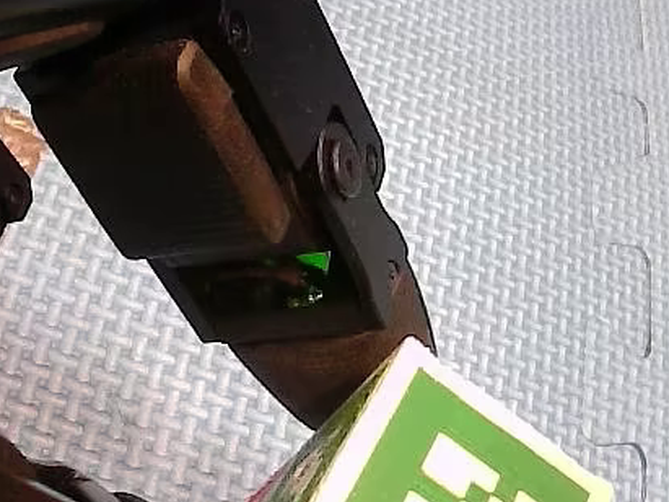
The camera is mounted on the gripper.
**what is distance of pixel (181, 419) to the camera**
Approximately 23.0 centimetres.

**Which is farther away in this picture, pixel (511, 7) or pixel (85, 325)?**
Pixel (511, 7).

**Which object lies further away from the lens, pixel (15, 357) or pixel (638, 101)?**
Pixel (638, 101).

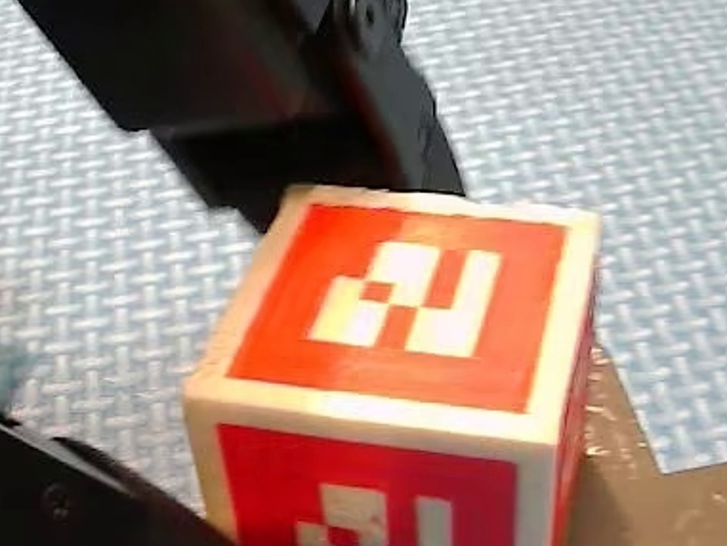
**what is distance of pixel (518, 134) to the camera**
Approximately 20.6 centimetres.

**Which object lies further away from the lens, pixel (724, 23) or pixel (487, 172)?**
Pixel (724, 23).

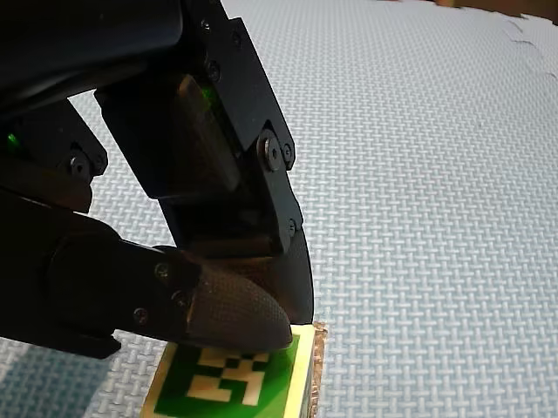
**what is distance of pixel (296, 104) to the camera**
Approximately 33.8 centimetres.

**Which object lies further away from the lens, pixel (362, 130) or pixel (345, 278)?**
Pixel (362, 130).

